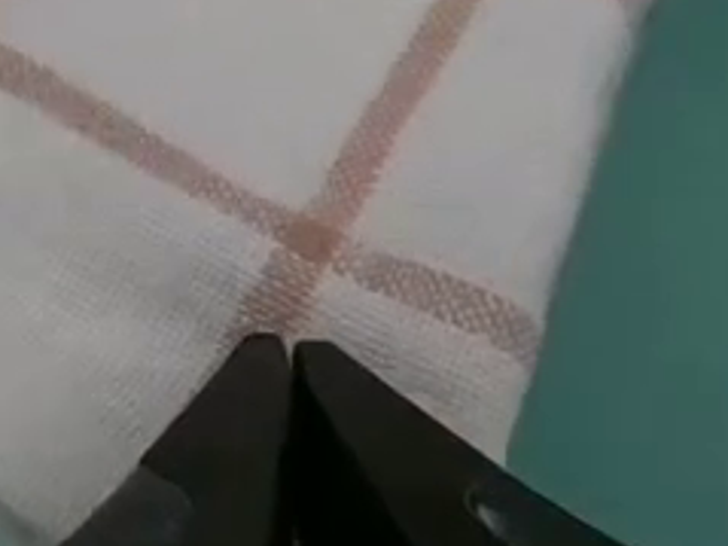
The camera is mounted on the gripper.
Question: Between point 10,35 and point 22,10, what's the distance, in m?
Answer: Looks like 0.005 metres.

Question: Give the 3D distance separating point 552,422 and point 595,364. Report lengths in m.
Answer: Best guess: 0.010 metres.

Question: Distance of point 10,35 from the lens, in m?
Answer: Around 0.128 metres.

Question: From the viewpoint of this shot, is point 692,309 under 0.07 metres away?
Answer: No

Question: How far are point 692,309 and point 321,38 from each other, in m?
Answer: That's roughly 0.062 metres.

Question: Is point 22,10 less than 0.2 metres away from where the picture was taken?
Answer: Yes

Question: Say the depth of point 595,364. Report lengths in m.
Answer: It's about 0.131 metres away.

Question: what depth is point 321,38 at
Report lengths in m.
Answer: Somewhere near 0.142 metres.

